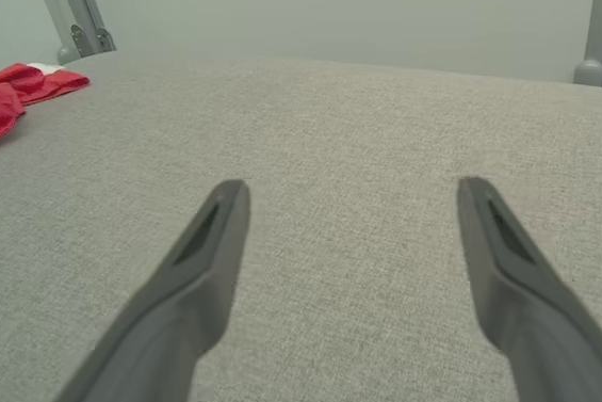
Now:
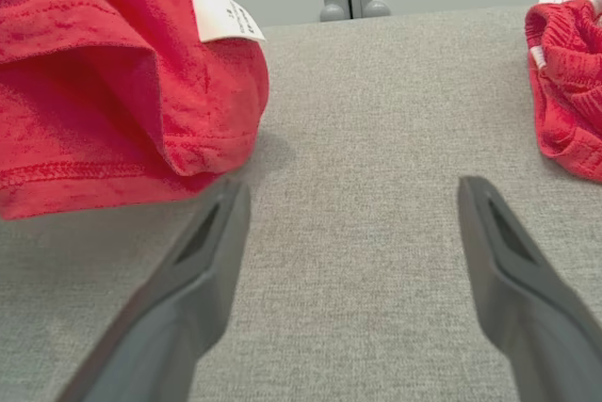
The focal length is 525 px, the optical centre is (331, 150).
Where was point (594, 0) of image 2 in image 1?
out of view
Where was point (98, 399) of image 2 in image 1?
on the gripper
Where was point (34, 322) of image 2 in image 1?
[402, 366]
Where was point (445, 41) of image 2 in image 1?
out of view
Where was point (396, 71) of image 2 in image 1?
out of view
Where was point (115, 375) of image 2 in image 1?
on the gripper
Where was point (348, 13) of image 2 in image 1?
out of view
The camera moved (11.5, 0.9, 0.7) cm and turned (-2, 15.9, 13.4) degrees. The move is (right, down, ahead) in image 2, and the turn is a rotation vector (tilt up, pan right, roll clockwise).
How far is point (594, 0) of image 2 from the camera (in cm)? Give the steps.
In image 1: out of view, so can't triangulate
Depth ≈ 29.2 cm
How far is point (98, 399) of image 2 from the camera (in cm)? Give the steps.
In image 1: it moves with the camera, so can't triangulate
Depth ≈ 6.2 cm
